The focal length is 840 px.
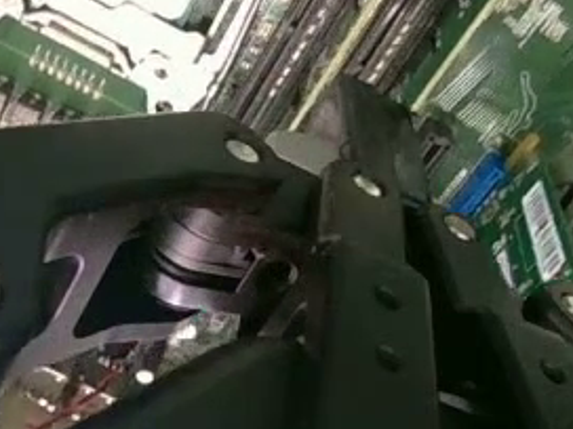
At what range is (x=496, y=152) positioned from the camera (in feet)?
0.75

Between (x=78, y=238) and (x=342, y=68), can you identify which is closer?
(x=78, y=238)

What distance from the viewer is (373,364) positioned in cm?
8.4

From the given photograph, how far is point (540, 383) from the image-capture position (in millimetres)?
94

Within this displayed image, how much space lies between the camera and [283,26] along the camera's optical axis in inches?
8.44

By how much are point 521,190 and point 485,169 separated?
0.86 inches

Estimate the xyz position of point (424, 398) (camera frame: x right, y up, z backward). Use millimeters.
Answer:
(14, -18, -82)

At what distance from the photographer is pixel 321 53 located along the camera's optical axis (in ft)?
0.71

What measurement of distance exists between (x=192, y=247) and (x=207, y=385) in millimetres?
33

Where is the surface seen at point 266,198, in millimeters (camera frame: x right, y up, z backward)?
(-3, 2, -121)

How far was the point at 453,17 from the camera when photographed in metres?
0.21

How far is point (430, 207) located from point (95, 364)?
175mm

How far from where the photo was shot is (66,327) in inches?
3.88

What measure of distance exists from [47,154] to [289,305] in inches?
1.37

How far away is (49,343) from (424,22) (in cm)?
14.4

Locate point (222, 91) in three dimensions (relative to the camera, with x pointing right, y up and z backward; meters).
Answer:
(-0.017, 0.034, -0.227)

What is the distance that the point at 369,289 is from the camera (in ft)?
0.31

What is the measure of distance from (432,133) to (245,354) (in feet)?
0.48

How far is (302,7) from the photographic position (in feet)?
0.69
